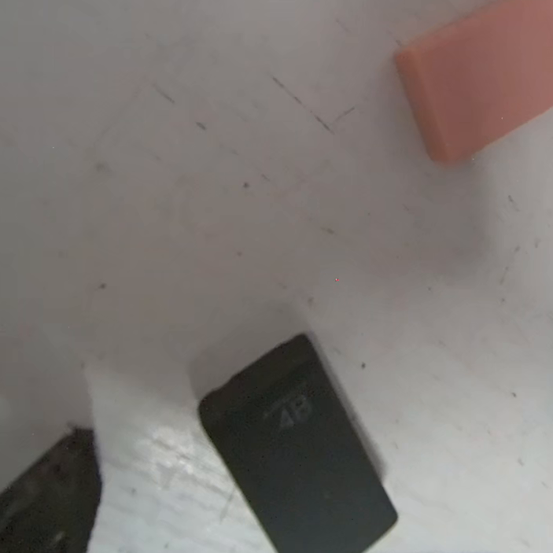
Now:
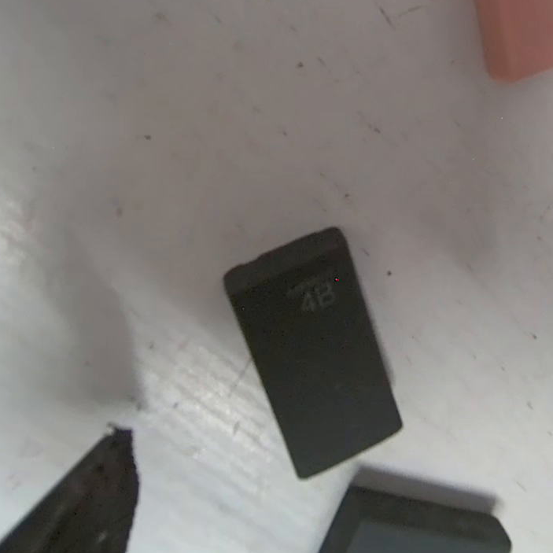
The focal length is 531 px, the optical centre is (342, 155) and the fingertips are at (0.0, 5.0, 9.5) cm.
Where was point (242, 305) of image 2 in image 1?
[219, 436]
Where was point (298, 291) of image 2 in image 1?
[274, 411]
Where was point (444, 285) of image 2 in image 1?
[419, 365]
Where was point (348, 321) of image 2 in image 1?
[327, 427]
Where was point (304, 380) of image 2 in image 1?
[292, 497]
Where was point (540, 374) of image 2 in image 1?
[525, 429]
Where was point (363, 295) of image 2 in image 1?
[340, 393]
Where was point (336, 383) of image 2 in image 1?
[325, 492]
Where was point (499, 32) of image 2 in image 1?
[432, 120]
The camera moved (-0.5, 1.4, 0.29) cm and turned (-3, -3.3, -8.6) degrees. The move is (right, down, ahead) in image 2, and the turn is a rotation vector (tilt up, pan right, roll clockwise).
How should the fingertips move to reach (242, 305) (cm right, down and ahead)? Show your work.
In image 1: (219, 436)
Lens distortion: small, but non-square pixels can throw off triangulation
Estimated depth ≈ 10.1 cm
Right of the camera ≈ -1.9 cm
Down from the camera ≈ 2.7 cm
From the fingertips = (right, down, depth) - fingertips = (-1.9, 2.7, 10.1) - (0.0, 5.0, 9.5) = (-1.9, -2.3, 0.6) cm
If I closed now, would that point be between the fingertips? no
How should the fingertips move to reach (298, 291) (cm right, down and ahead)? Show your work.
In image 1: (274, 411)
Lens distortion: small, but non-square pixels can throw off triangulation
Estimated depth ≈ 10.3 cm
Right of the camera = (x - centre x) × depth / focal length = (298 - 342) × 10.3 / 531 = -0.9 cm
Down from the camera = (y - centre y) × depth / focal length = (291 - 155) × 10.3 / 531 = 2.6 cm
From the fingertips = (right, down, depth) - fingertips = (-0.9, 2.6, 10.3) - (0.0, 5.0, 9.5) = (-0.9, -2.4, 0.8) cm
If I closed now, would that point be between the fingertips? no
